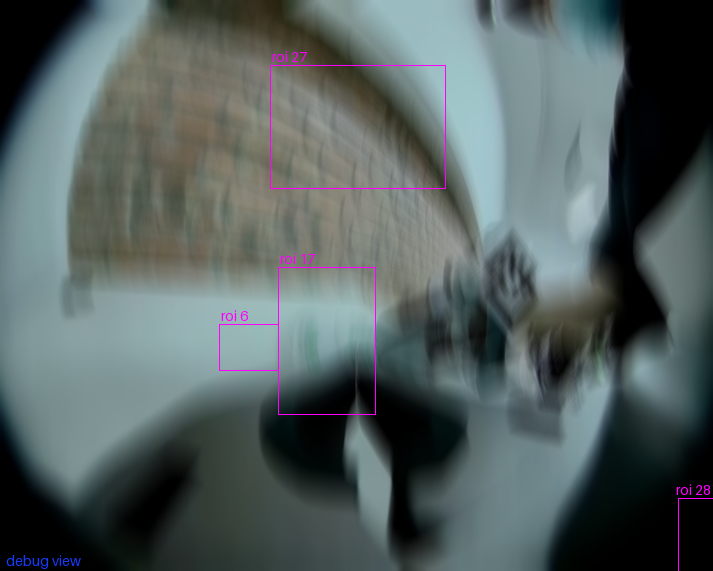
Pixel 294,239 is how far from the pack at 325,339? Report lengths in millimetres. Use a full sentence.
As the crow flies, the pack at 325,339 to pixel 294,239 is 319 mm.
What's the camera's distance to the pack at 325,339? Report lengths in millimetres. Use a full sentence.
The distance between the camera and the pack at 325,339 comes out to 180 mm.
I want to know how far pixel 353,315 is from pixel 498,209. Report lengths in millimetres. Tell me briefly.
The estimated distance from pixel 498,209 to pixel 353,315 is 2841 mm.
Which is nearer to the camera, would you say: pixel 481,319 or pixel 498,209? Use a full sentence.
Between pixel 481,319 and pixel 498,209, the one that comes first in depth is pixel 481,319.
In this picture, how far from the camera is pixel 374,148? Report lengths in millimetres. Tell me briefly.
Pixel 374,148 is at a depth of 449 mm.
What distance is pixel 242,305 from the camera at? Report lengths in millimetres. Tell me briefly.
Pixel 242,305 lies at roughly 274 mm from the camera.
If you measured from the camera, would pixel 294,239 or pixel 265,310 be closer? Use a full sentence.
Of pixel 294,239 and pixel 265,310, the one in front from the camera's view is pixel 265,310.
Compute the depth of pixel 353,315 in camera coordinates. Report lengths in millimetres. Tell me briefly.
In camera coordinates, pixel 353,315 has a depth of 413 mm.
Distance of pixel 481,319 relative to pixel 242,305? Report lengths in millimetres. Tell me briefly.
Pixel 242,305 and pixel 481,319 are 365 mm apart.
